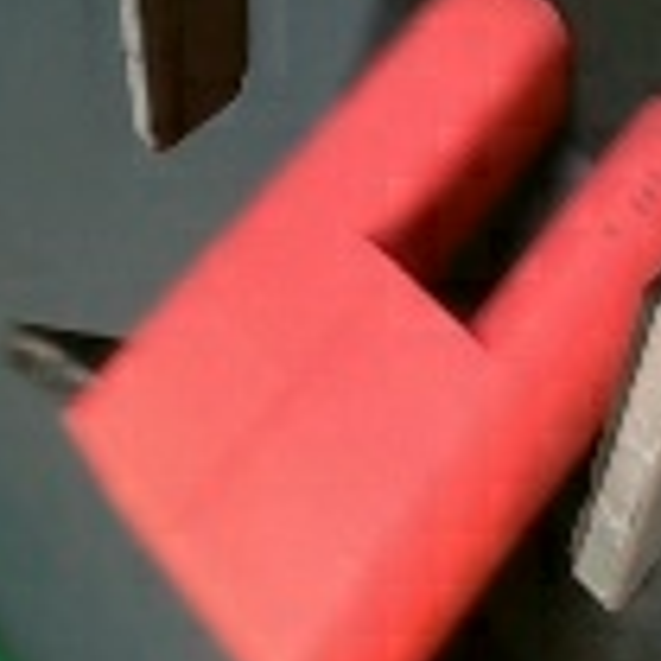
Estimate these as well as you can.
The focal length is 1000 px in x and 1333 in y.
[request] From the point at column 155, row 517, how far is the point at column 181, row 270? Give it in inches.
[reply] The distance is about 4.7 inches.
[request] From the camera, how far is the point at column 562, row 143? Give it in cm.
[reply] Looks like 20.4 centimeters.
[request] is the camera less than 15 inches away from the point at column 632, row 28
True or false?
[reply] true
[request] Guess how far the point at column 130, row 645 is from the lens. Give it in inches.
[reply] Its depth is about 10.5 inches.
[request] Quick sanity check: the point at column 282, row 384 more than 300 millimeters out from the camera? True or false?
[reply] false
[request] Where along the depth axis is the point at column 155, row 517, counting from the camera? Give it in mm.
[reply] Approximately 153 millimeters.
